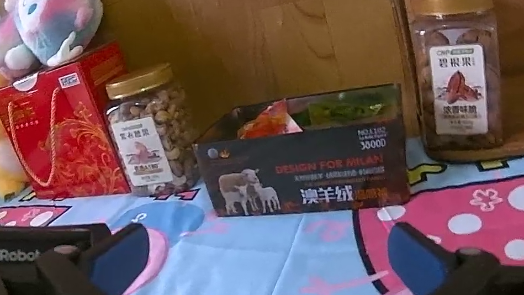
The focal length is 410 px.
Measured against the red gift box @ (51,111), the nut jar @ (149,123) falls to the right in the image.
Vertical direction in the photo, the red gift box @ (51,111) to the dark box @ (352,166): down.
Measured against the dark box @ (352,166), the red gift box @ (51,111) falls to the left in the image.
